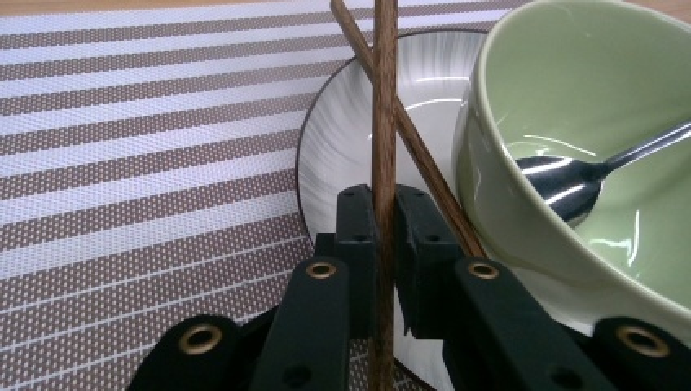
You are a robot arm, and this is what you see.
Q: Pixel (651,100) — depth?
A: Pixel (651,100) lies at roughly 14.5 cm from the camera.
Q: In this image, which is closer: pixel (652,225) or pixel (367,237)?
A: Between pixel (652,225) and pixel (367,237), the one more in the foreground is pixel (367,237).
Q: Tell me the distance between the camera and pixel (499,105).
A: The distance between the lens and pixel (499,105) is 14.3 cm.
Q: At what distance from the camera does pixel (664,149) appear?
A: The image puts pixel (664,149) at a depth of 14.6 cm.
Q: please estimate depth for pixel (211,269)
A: The range from the camera to pixel (211,269) is 13.8 cm.
